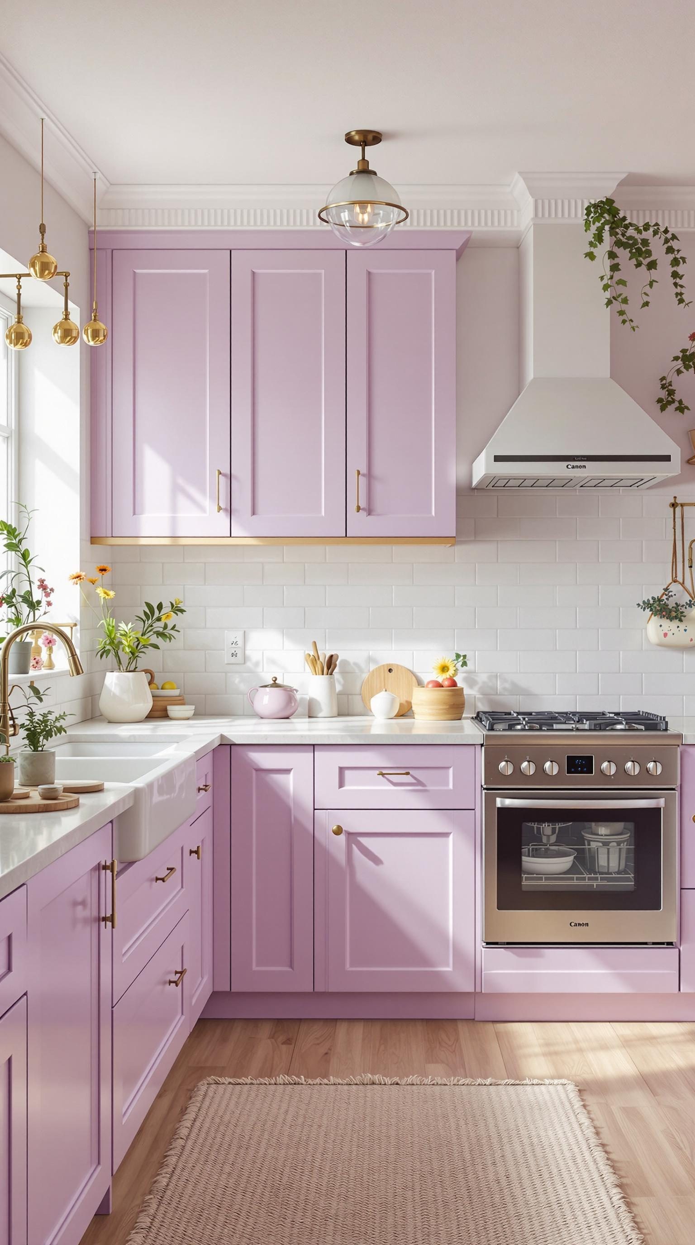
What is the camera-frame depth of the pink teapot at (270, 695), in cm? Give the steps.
Opposite edges: (248, 698), (298, 698)
Physical size across the line of sight: about 18.3 cm
Size in pixels = 298 - 248 = 50 px
Focal length: about 960 px
Distance = focal length * physical size / size in pixels = 960 * 18.3 / 50 = 351.4 cm
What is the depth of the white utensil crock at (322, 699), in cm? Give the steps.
Opposite edges: (323, 675), (323, 717)
Physical size across the line of sight: about 16.1 cm
Size in pixels = 717 - 675 = 42 px
Distance = focal length * physical size / size in pixels = 960 * 16.1 / 42 = 368.0 cm
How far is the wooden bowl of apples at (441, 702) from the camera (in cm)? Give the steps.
Opposite edges: (411, 702), (465, 702)
Physical size across the line of sight: about 19.7 cm
Size in pixels = 465 - 411 = 54 px
Distance = focal length * physical size / size in pixels = 960 * 19.7 / 54 = 350.2 cm
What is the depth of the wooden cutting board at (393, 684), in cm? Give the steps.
Opposite edges: (361, 686), (417, 685)
Physical size across the line of sight: about 21.8 cm
Size in pixels = sqrt((417 - 361)^2 + (686 - 685)^2) = 56 px
Distance = focal length * physical size / size in pixels = 960 * 21.8 / 56 = 373.7 cm
